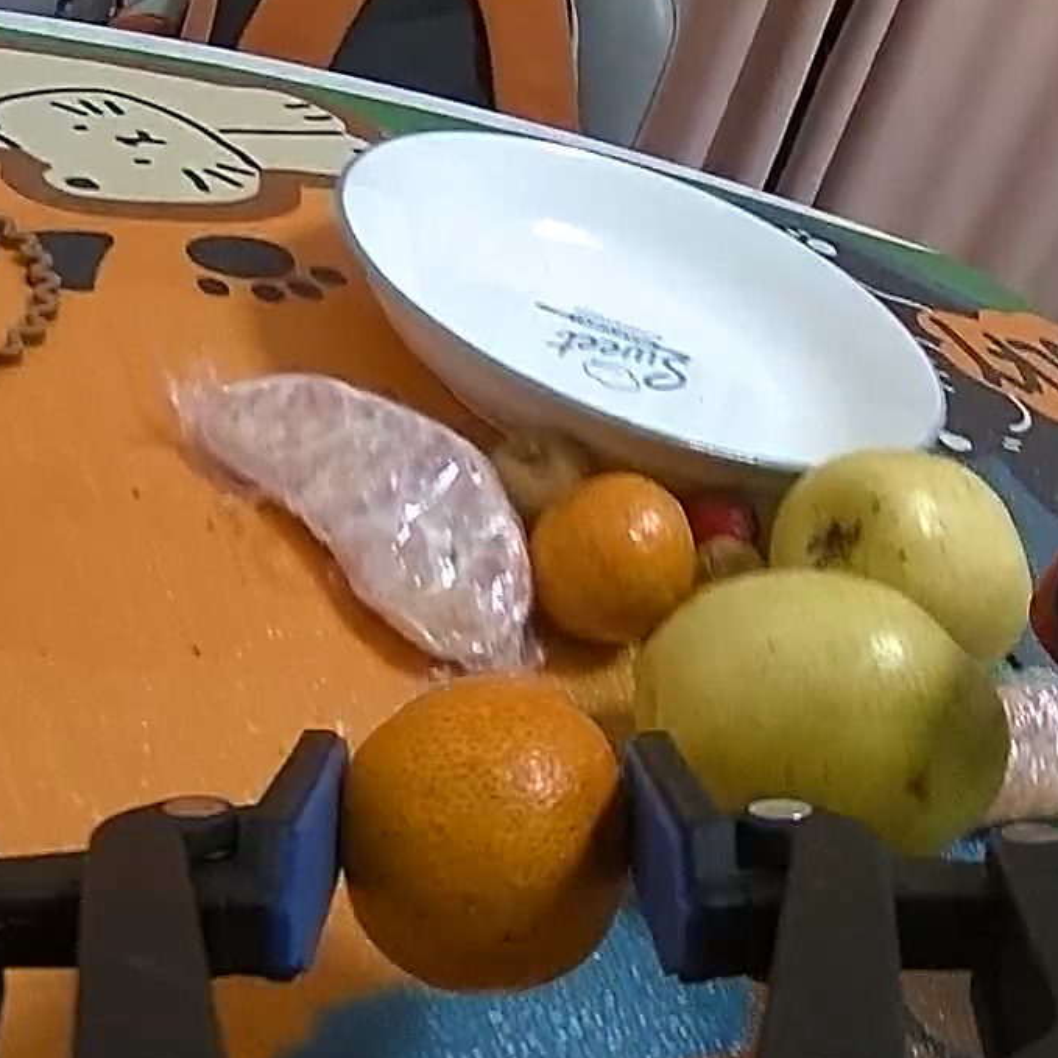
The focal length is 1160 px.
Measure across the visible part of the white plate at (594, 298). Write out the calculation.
True size ≈ 19.4 cm
Edge pixels: (341, 222), (945, 416)
Apparent size = √((945 - 341)² + (416 - 222)²) = 634 px
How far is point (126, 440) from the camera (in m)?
0.279
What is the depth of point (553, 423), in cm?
29.1
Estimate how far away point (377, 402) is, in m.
0.284
